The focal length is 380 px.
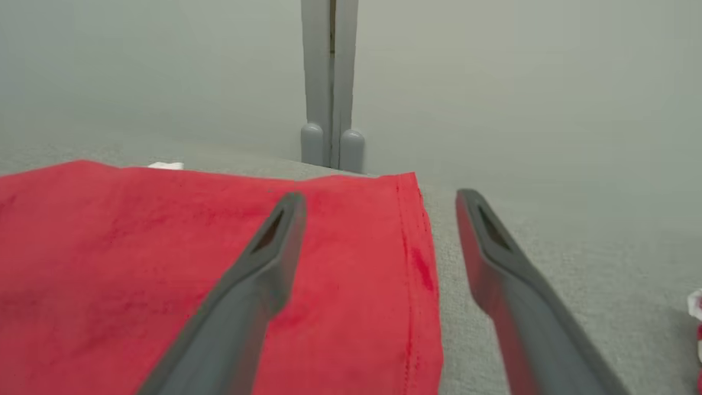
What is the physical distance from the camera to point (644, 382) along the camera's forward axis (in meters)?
0.193

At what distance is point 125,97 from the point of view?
670 millimetres

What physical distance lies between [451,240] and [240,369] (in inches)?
8.63

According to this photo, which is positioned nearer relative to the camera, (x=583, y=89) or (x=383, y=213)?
(x=383, y=213)

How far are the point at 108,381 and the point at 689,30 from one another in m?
0.606

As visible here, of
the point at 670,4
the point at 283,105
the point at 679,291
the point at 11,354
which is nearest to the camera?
the point at 11,354

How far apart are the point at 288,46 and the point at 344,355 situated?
47.3cm

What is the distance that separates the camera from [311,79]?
1.847ft

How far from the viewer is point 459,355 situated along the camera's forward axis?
0.653 feet

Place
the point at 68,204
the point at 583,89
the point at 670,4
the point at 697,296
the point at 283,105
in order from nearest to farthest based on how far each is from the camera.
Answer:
the point at 68,204 < the point at 697,296 < the point at 670,4 < the point at 583,89 < the point at 283,105

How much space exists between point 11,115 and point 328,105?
0.376 metres

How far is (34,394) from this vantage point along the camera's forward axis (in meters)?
0.148

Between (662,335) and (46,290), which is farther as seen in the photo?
(662,335)

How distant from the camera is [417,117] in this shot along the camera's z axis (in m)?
0.558

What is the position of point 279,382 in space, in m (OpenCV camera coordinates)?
(-0.029, 0.075, 0.158)

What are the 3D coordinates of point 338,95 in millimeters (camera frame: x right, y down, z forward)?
(-20, -157, 569)

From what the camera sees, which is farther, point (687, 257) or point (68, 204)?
point (687, 257)

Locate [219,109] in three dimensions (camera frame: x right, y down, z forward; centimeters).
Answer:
(-22.1, -14.9, 63.7)

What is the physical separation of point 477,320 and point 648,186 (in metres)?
0.495

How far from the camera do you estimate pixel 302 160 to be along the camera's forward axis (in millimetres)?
660

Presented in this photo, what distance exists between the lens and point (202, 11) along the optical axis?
532 millimetres

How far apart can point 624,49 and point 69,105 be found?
36.07 inches

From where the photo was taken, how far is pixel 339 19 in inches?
19.52
